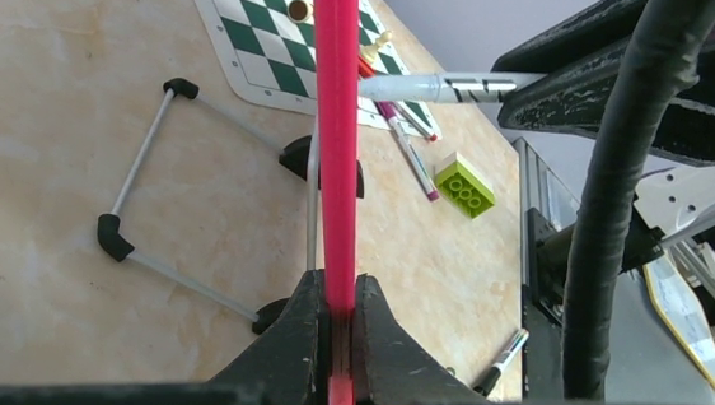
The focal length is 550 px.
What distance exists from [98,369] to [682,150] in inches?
9.88

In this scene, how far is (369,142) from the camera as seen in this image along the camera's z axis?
1.793ft

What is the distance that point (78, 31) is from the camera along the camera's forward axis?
34.0 centimetres

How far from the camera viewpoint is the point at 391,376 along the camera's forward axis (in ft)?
0.25

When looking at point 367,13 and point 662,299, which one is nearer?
point 367,13

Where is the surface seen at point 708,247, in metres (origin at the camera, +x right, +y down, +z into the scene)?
(1.015, 0.132, 1.610)

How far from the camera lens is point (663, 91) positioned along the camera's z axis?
0.09 metres

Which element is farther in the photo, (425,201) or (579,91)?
(425,201)

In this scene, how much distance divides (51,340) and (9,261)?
4.0cm

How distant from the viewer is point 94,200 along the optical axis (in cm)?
28.4

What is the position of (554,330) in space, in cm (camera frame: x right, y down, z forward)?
(21.8, 14.3, 61.4)

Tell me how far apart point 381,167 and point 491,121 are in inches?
18.17

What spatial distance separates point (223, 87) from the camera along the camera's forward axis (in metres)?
0.42

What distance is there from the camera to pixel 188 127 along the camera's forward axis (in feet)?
1.20

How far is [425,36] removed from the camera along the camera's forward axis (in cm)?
89.6

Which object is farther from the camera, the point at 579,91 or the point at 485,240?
the point at 485,240

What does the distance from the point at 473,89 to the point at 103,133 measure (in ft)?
0.74

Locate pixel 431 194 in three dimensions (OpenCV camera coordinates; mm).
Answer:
(76, -8, 575)

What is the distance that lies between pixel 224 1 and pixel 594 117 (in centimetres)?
38.8

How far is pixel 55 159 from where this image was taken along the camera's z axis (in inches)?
11.02

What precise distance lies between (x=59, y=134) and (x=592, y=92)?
26.0 cm

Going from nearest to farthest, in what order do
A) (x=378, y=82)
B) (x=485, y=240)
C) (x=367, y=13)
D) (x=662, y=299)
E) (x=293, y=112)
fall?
(x=378, y=82) → (x=293, y=112) → (x=485, y=240) → (x=367, y=13) → (x=662, y=299)

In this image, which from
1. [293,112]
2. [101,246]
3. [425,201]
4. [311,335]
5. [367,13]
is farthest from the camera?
[367,13]
